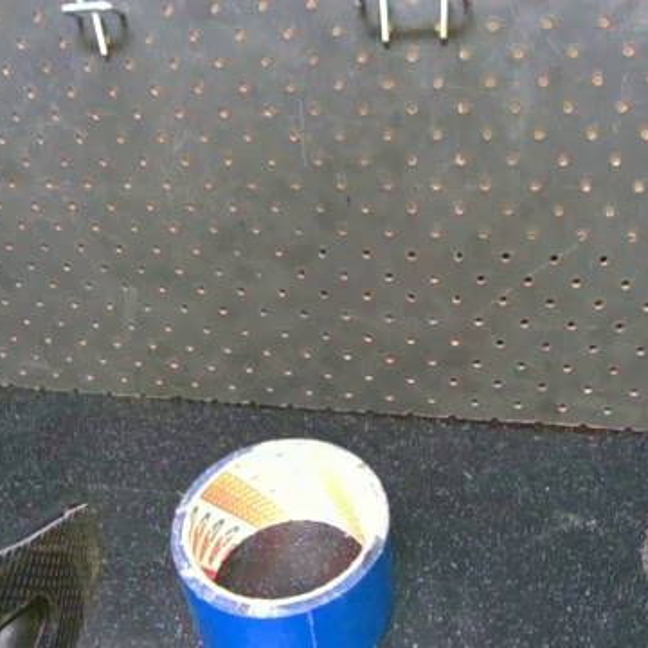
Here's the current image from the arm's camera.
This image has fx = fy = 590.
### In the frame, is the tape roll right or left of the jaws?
left

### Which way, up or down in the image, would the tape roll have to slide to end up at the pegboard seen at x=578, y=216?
up

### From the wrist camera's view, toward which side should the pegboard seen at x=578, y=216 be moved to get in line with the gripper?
left

